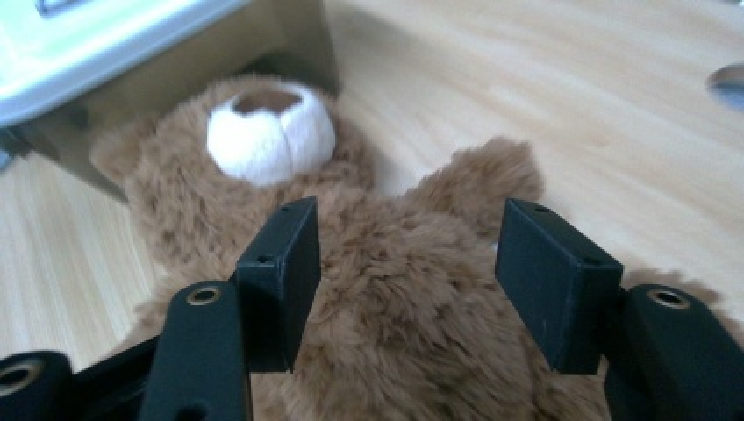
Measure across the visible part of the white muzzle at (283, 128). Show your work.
Real span ~ 6.7 cm
Edge pixels: (208, 154), (328, 114)
Span in the image = sqrt((328 - 208)**2 + (154 - 114)**2) = 126 px
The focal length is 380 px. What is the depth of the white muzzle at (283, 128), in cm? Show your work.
Distance from the camera = focal length * real span / span in the image = 380 * 6.7 / 126 = 20.2 cm
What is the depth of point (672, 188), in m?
0.23
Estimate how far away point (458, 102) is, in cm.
30.2
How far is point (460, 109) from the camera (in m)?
0.30
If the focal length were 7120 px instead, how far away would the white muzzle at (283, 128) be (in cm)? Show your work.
Distance from the camera = focal length * real span / span in the image = 7120 * 6.7 / 126 = 378.6 cm
